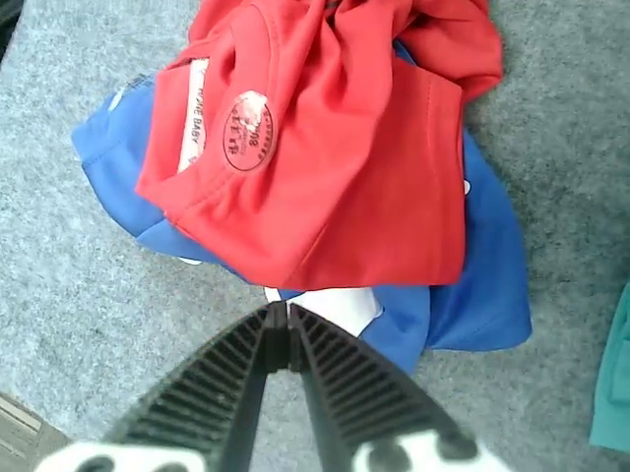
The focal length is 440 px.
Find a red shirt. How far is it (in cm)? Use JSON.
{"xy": [325, 182], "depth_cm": 18.2}
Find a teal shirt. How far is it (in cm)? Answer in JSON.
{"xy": [611, 418], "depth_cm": 24.7}
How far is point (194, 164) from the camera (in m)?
0.194
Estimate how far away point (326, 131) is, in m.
0.191
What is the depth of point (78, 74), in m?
0.324
